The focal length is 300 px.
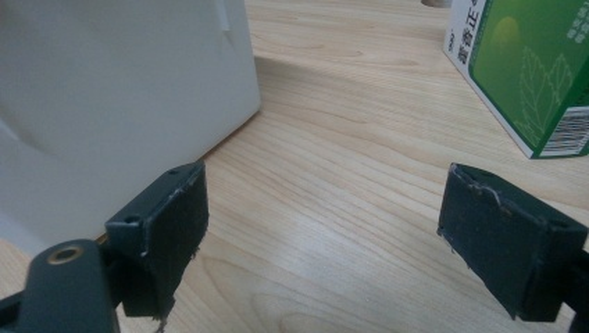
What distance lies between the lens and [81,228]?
13.7 cm

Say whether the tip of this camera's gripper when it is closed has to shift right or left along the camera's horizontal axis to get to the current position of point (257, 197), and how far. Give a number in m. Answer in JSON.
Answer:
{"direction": "left", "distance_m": 0.028}

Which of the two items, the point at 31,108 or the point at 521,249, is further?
the point at 31,108

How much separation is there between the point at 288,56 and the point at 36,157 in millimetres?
220

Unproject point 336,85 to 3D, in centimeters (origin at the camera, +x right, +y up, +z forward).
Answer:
(3.4, 6.5, 23.8)

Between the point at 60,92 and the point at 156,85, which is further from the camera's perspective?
the point at 156,85

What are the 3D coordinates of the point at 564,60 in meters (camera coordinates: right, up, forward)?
(0.121, 0.048, 0.134)

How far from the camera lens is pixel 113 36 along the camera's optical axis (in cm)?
11.7

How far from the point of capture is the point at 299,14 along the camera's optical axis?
36.8 cm

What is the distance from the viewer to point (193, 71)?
0.155 metres

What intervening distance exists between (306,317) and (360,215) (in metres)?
0.054

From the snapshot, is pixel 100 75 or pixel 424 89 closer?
pixel 100 75

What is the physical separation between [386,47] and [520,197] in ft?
0.789

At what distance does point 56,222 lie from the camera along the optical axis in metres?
0.127

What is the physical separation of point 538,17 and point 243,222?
6.99 inches

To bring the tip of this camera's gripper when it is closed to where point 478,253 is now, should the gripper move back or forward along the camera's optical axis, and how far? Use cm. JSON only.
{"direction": "back", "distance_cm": 3.3}

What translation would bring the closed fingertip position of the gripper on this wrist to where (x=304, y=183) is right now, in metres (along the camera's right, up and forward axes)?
(-0.003, -0.001, 0.054)

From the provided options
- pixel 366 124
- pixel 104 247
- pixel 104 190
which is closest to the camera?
pixel 104 247

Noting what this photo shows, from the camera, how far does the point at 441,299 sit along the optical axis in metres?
0.117

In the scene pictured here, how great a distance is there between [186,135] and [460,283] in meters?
0.149

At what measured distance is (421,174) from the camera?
0.163 m

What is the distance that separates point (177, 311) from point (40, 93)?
0.097m

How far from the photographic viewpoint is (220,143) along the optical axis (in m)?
0.199

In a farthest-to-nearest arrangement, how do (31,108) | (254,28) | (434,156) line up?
(254,28) > (434,156) > (31,108)

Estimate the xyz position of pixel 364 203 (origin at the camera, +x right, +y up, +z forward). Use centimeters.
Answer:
(3.6, -1.8, 15.3)

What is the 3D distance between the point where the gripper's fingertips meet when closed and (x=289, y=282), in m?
0.045

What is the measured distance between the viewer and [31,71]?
10.1cm
